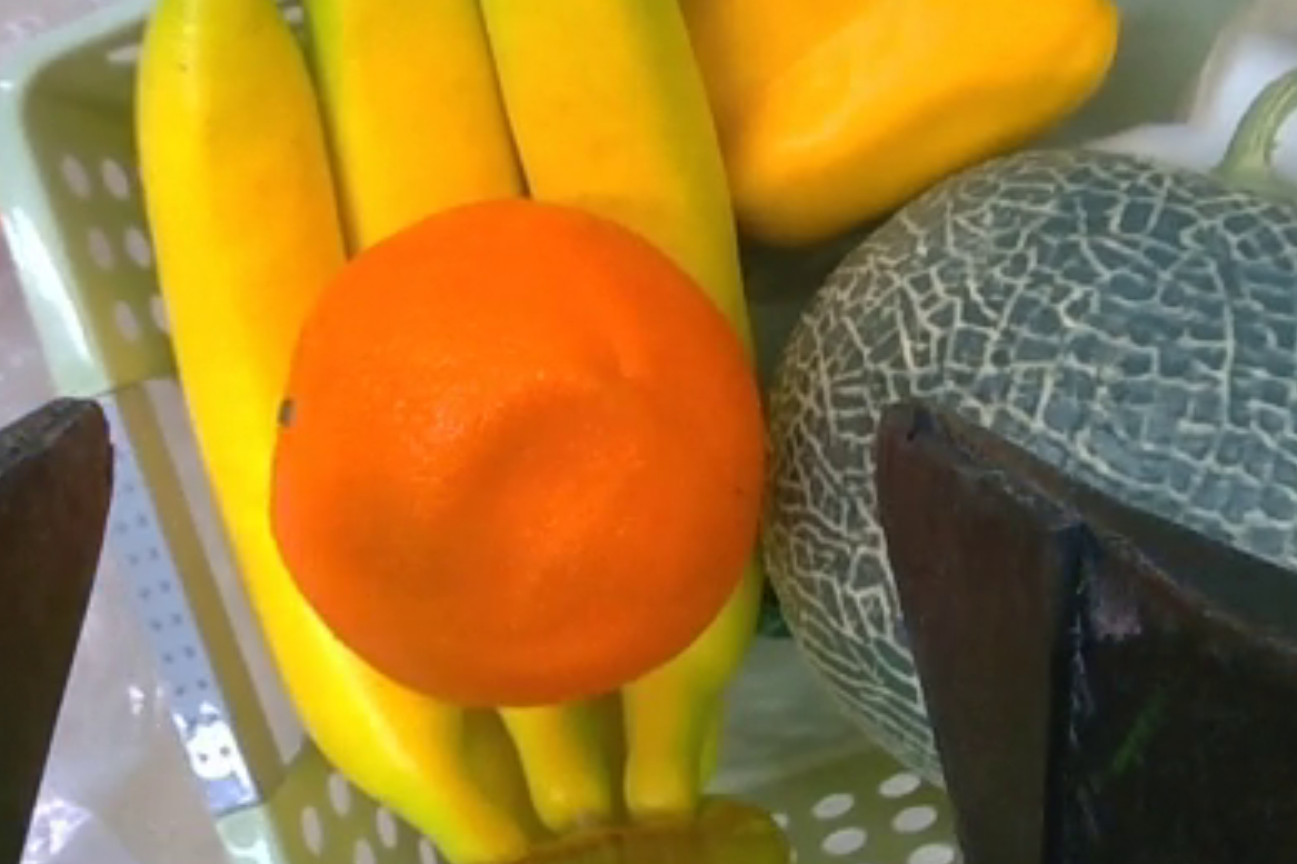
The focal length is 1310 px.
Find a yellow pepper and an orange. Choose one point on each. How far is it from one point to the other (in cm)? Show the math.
Yellow pepper: at (895, 15), depth ≈ 23.0 cm
Orange: at (518, 488), depth ≈ 17.3 cm
Offset in the image plane ≈ 10.0 cm
Depth offset = 23.0 − 17.3 = 5.7 cm
Distance = √(offset in the image plane² + depth offset²) = √(10.0² + 5.7²) = 11.5 cm
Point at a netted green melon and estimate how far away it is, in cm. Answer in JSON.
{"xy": [1265, 371], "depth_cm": 16.6}
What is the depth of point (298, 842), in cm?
24.0
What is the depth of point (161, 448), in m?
0.245
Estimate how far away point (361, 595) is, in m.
0.184
